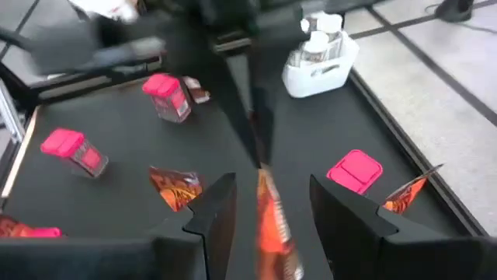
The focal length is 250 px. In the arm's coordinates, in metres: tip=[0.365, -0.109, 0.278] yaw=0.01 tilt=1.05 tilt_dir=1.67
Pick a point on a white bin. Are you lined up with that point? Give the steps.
White bin: at (306, 82)
Spot straight below the gripper: (279, 225)
Offset right in the image ≈ 0.065 m
Offset up in the image ≈ 0.343 m
Image right, in the arm's axes = (cos(yaw), sin(yaw)) = (cos(0.01), sin(0.01)) = (1.000, 0.010)
Image up, in the arm's axes = (-sin(yaw), cos(yaw)) = (-0.010, 1.000)
Move = offset right × image right + offset up × image up = 0.065 × (1.000, 0.010) + 0.343 × (-0.010, 1.000) = (0.062, 0.344) m
Goal = tip + move = (0.365, -0.109) + (0.062, 0.344) = (0.427, 0.235) m
Distance to move = √(0.062² + 0.344²) = 0.350 m
Lined up (within 0.02 m)? 0.350 ≥ 0.02, so no
